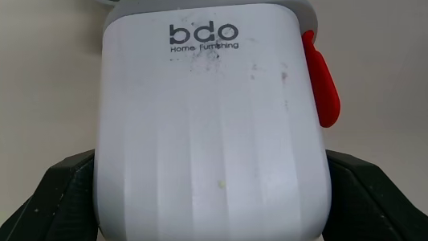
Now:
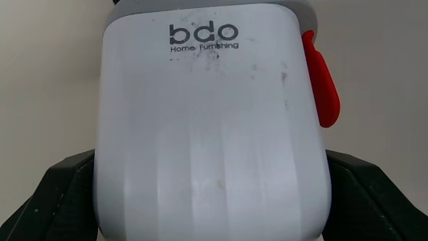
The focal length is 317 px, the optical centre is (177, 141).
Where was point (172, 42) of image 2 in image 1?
moved
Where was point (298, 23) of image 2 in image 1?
on the gripper
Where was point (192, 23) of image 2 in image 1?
moved
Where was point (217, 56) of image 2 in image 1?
moved
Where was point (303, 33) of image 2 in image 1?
on the gripper
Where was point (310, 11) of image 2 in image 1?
on the gripper
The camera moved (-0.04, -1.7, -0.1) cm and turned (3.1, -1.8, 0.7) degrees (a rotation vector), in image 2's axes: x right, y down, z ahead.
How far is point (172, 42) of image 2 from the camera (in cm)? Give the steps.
Same point in image 1: it moved, so can't triangulate
Depth by eye ≈ 8.7 cm
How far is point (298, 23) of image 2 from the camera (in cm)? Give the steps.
Same point in image 1: it moves with the camera, so can't triangulate
Depth by eye ≈ 9.3 cm
